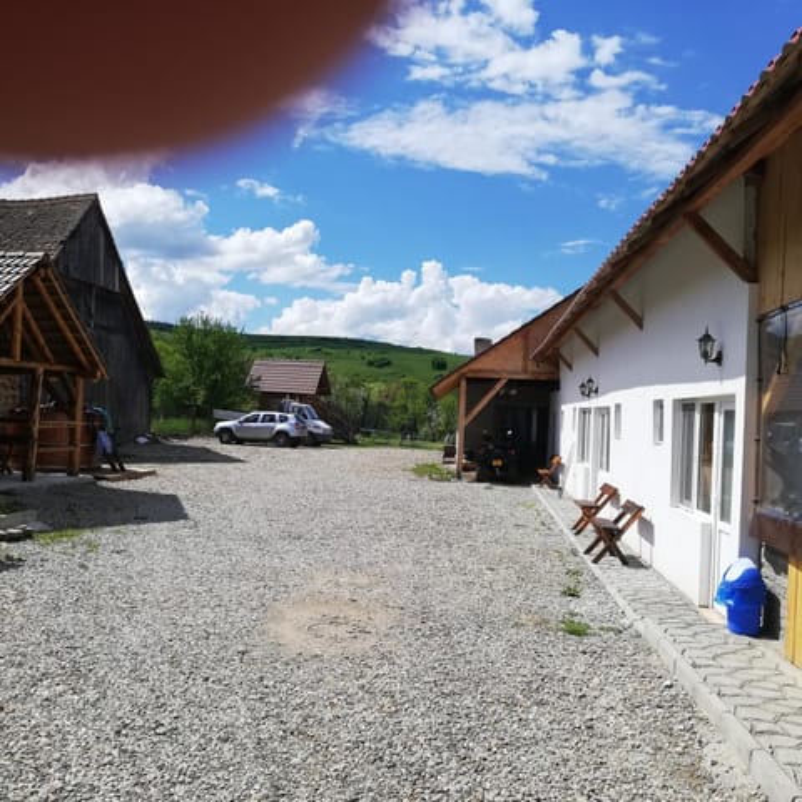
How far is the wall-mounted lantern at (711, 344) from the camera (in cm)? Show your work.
Opposite edges: (699, 336), (722, 365)
True size ≈ 32.3 cm
Apparent size = √((722 - 699)² + (365 - 336)²) = 37 px
Focal length ≈ 830 px
Distance = focal length × true size / apparent size = 830 × 32.3 / 37 = 724.6 cm
